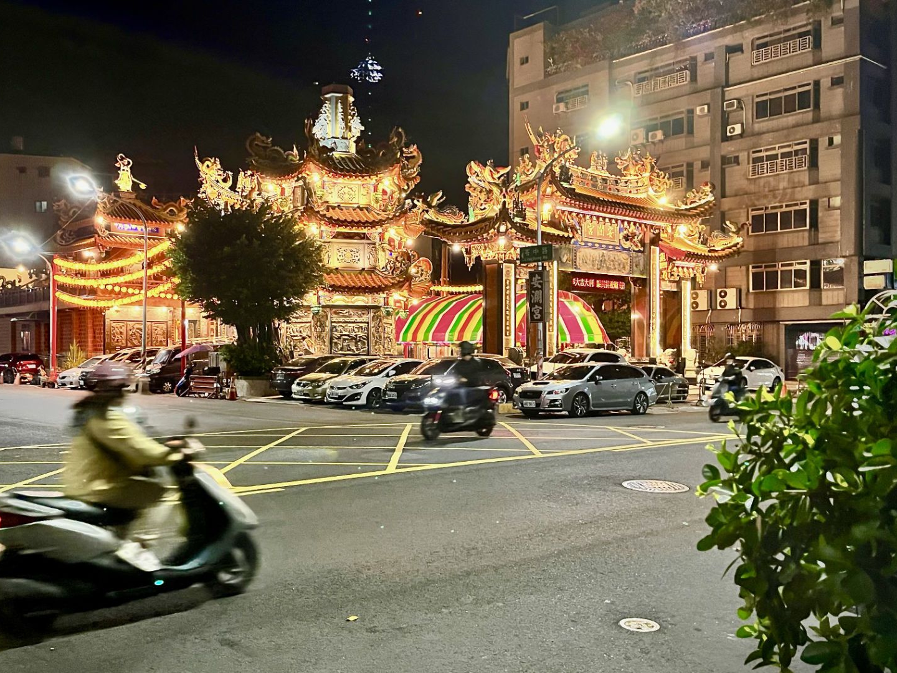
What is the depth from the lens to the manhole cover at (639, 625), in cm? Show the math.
Edge pixels: (618, 623), (660, 627)
Physical span parallel to the image plane ≈ 26.2 cm
Apparent span = √((660 − 618)² + (627 − 623)²) = 42 px
Focal length ≈ 830 px
Distance = focal length × physical span / apparent span = 830 × 26.2 / 42 = 517.8 cm
